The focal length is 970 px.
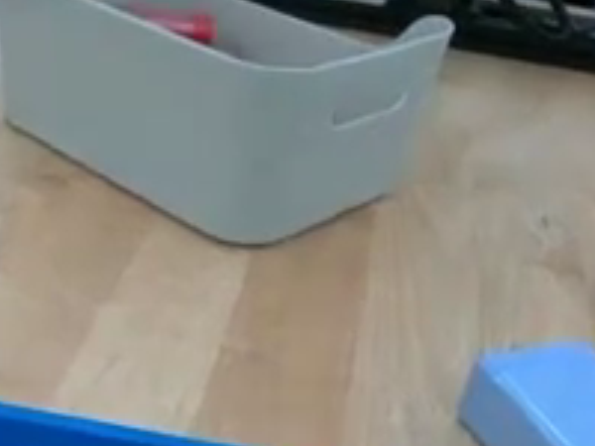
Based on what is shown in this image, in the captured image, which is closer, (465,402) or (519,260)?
(465,402)

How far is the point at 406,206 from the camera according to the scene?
0.493m

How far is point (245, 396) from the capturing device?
33.5cm

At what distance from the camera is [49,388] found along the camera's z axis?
318 mm

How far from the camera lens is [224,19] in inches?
21.73

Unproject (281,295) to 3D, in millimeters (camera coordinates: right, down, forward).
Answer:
(-8, 30, 398)

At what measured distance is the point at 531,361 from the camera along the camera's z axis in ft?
1.097

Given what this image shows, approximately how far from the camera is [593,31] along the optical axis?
0.756 meters

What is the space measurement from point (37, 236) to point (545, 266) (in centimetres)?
23.2

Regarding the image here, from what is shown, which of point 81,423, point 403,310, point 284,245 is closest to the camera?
point 81,423

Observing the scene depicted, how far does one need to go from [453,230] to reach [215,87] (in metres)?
0.153

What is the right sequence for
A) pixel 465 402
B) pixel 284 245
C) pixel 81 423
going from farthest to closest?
pixel 284 245
pixel 465 402
pixel 81 423

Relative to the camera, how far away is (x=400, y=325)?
393 mm

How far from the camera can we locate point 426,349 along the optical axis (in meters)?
0.384

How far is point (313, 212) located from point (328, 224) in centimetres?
2.3

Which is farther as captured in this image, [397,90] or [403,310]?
[397,90]

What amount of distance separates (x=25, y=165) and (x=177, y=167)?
93 millimetres

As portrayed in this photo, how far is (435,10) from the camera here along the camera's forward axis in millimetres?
735

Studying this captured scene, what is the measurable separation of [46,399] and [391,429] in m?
0.119

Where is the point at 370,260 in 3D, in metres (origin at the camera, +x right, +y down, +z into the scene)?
(0.030, 0.017, 0.437)

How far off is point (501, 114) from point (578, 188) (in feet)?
0.338

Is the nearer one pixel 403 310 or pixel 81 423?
pixel 81 423

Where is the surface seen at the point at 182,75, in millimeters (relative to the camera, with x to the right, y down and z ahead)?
(-47, -58, 391)
